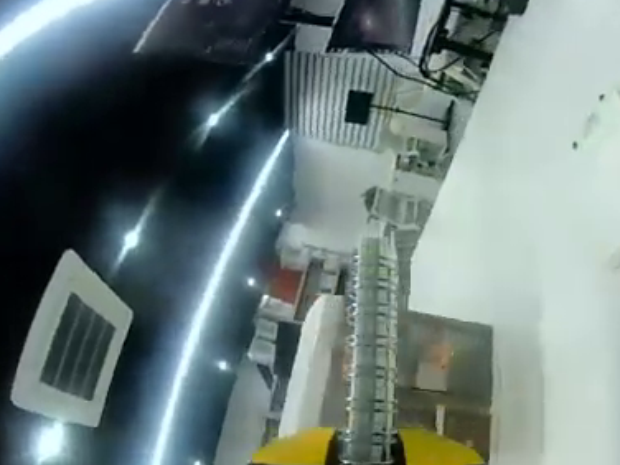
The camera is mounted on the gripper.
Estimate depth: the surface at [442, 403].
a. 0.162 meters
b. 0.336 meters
b. 0.336 meters
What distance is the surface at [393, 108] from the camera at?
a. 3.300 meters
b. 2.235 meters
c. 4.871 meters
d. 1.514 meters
c. 4.871 meters
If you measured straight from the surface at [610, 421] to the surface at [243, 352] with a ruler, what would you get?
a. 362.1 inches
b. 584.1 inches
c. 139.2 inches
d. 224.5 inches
d. 224.5 inches
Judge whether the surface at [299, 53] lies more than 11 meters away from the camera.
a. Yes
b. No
b. No
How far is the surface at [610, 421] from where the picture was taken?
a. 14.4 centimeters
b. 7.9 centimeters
a. 14.4 centimeters
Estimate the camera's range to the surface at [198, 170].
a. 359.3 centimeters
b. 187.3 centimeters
a. 359.3 centimeters
